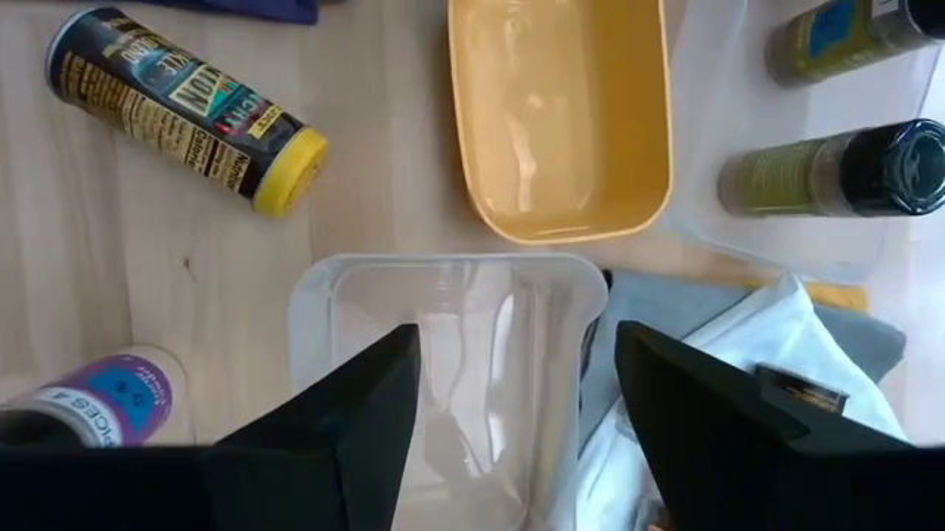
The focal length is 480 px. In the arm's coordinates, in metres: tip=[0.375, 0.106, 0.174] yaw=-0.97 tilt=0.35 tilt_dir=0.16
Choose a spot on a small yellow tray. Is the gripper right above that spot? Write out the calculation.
Small yellow tray: at (560, 109)
Spot straight below the gripper: (446, 282)
Error right in the picture ≈ 0.069 m
Error up in the picture ≈ 0.104 m
Picture right, in the arm's axes = (cos(yaw), sin(yaw)) = (cos(-0.97), sin(-0.97)) = (0.565, -0.825)
Picture up, in the arm's axes = (-sin(yaw), cos(yaw)) = (0.825, 0.565)
Move = error right × picture right + error up × picture up = 0.069 × (0.565, -0.825) + 0.104 × (0.825, 0.565) = (0.125, 0.002) m
Goal = tip + move = (0.375, 0.106) + (0.125, 0.002) = (0.500, 0.108) m
Length of the move = √(0.125² + 0.002²) = 0.125 m
Lined up (within 0.02 m)? 0.125 ≥ 0.02, so no
